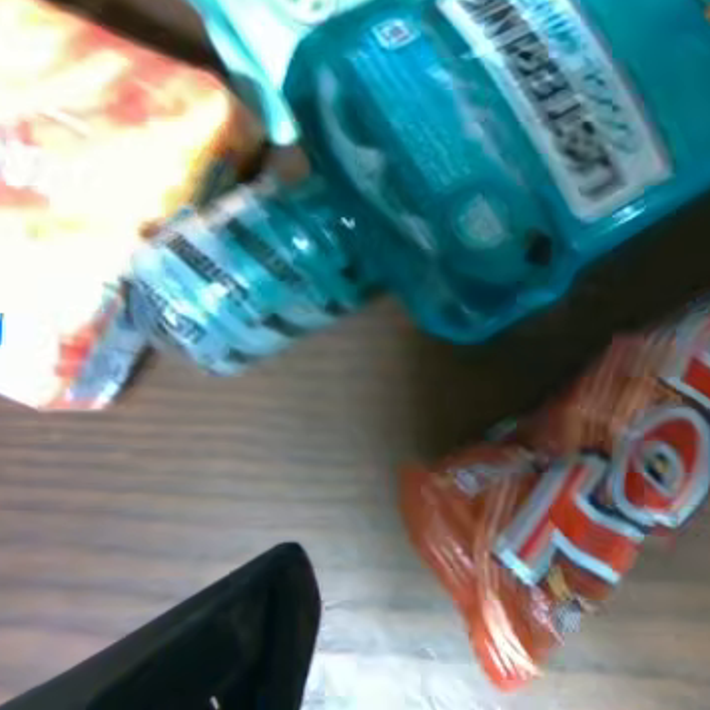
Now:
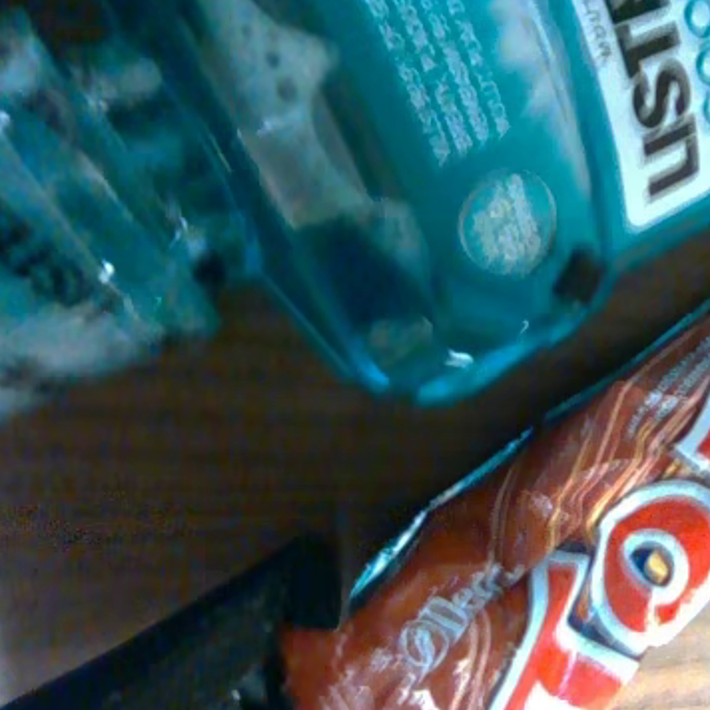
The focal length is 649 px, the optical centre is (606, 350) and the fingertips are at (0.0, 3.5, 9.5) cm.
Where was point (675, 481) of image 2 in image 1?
[669, 405]
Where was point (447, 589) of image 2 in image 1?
[491, 458]
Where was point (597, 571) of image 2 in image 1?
[614, 470]
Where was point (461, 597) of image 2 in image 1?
[501, 464]
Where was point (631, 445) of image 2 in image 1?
[628, 377]
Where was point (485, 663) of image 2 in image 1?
[512, 503]
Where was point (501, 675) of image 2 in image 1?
[522, 513]
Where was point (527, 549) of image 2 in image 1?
[555, 446]
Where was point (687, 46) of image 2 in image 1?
[593, 110]
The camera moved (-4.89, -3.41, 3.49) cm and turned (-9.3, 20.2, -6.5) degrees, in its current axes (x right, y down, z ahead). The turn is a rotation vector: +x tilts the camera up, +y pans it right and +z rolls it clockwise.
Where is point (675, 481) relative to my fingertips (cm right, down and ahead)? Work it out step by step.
In image 1: (669, 405)
Lens distortion: small
With the camera's turn undone = (669, 405) rotated by (9.3, -20.2, 6.5) degrees = (436, 292)
Shift in x = 436 − 675 = -239 px
Pixels from centre = 436 − 606 = -170 px
Depth = (focal length × move right − pixels from centre × move ahead) / shift = (649 × (-4.89) − (-170) × 3.49) / (-239) = (-3173.61 − (-593.3)) / (-239) = -2580.31 / (-239) = 10.8 cm
Right of the camera = (x − centre x) × depth / focal length = (675 − 606) × 10.8 / 649 = 1.1 cm
Down from the camera = (y − centre y) × depth / focal length = (481 − 350) × 10.8 / 649 = 2.2 cm
Offset = (right, down, depth) − fingertips = (1.1, 2.2, 10.8) − (0.0, 3.5, 9.5) = (1.1, -1.3, 1.3) cm
Would closing now pinch that exact spot? no
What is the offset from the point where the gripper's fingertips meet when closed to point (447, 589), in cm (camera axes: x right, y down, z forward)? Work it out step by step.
In image 1: (491, 458)
Lens distortion: small
With the camera's turn undone = (491, 458) rotated by (9.3, -20.2, 6.5) degrees = (224, 329)
Shift in y = 329 − 589 = -260 px
Pixels from centre = 329 − 350 = -21 px
Depth = (focal length × move down − pixels from centre × move ahead) / shift = (649 × (-3.41) − (-21) × 3.49) / (-260) = (-2213.09 − (-73.29)) / (-260) = -2139.8 / (-260) = 8.2 cm
Right of the camera = (x − centre x) × depth / focal length = (447 − 606) × 8.2 / 649 = -2.0 cm
Down from the camera = (y − centre y) × depth / focal length = (589 − 350) × 8.2 / 649 = 3.0 cm
Offset = (right, down, depth) − fingertips = (-2.0, 3.0, 8.2) − (0.0, 3.5, 9.5) = (-2.0, -0.5, -1.3) cm
Would closing now pinch that exact spot? yes
